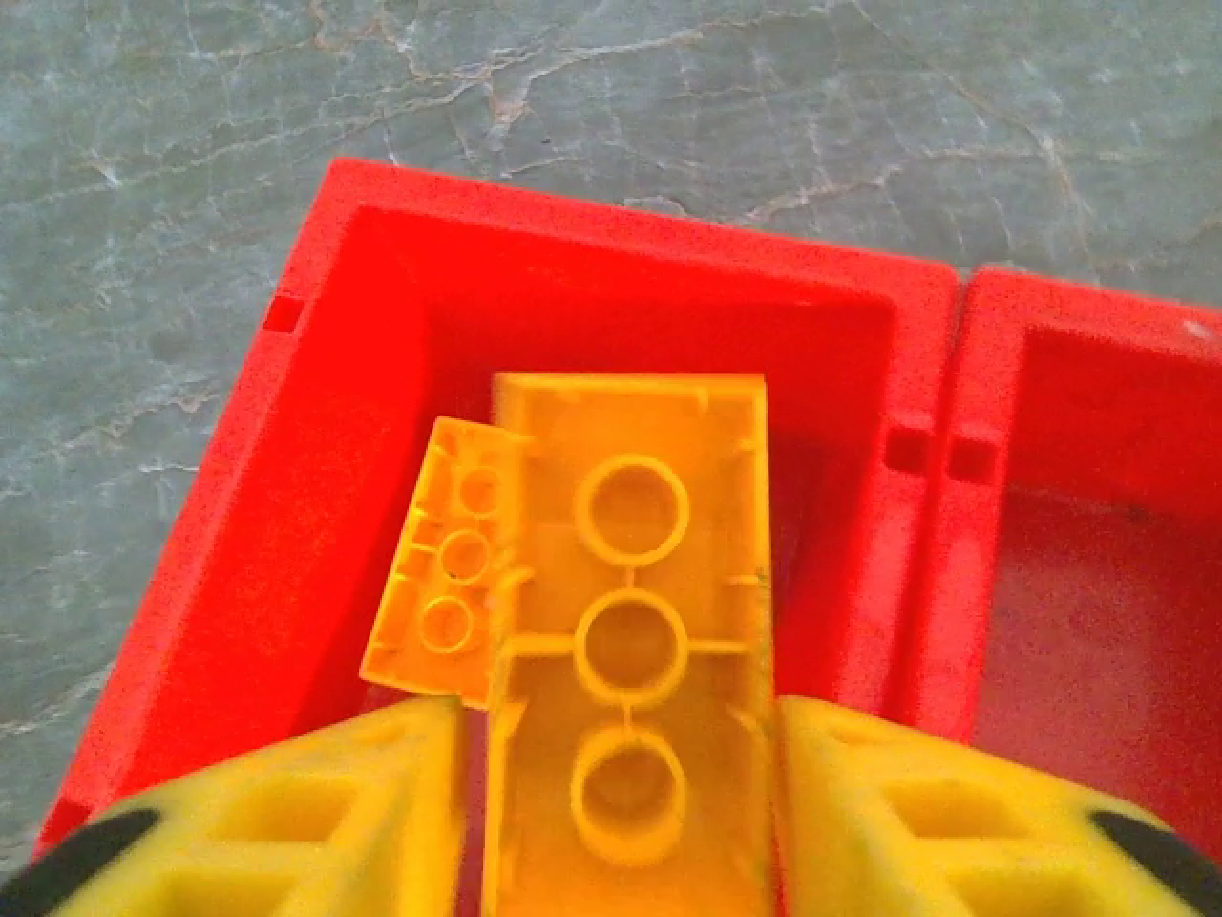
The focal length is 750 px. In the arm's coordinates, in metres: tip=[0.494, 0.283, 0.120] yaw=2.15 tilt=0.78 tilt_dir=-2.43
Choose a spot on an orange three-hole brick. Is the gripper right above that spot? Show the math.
Orange three-hole brick: at (631, 631)
Going straight down, the gripper lands at: (621, 733)
Offset right in the image ≈ 0.002 m
Offset up in the image ≈ 0.013 m
Image right, in the arm's axes = (cos(yaw), sin(yaw)) = (cos(2.15), sin(2.15)) = (-0.547, 0.837)
Image up, in the arm's axes = (-sin(yaw), cos(yaw)) = (-0.837, -0.547)
Move = offset right · image right + offset up · image up = 0.002 · (-0.547, 0.837) + 0.013 · (-0.837, -0.547) = (-0.012, -0.005) m
Goal = tip + move = (0.494, 0.283) + (-0.012, -0.005) = (0.482, 0.278) m
Length of the move = √((-0.012)² + (-0.005)²) = 0.013 m
Lined up (within 0.02 m)? 0.013 < 0.02, so yes
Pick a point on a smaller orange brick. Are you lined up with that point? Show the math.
Smaller orange brick: at (449, 574)
Going straight down, the gripper lands at: (621, 733)
Offset right in the image ≈ -0.049 m
Offset up in the image ≈ 0.032 m
Image right, in the arm's axes = (cos(yaw), sin(yaw)) = (cos(2.15), sin(2.15)) = (-0.547, 0.837)
Image up, in the arm's axes = (-sin(yaw), cos(yaw)) = (-0.837, -0.547)
Move = offset right · image right + offset up · image up = -0.049 · (-0.547, 0.837) + 0.032 · (-0.837, -0.547) = (0.000, -0.059) m
Goal = tip + move = (0.494, 0.283) + (0.000, -0.059) = (0.494, 0.224) m
Length of the move = √(0.000² + (-0.059)²) = 0.059 m
Lined up (within 0.02 m)? 0.059 ≥ 0.02, so no
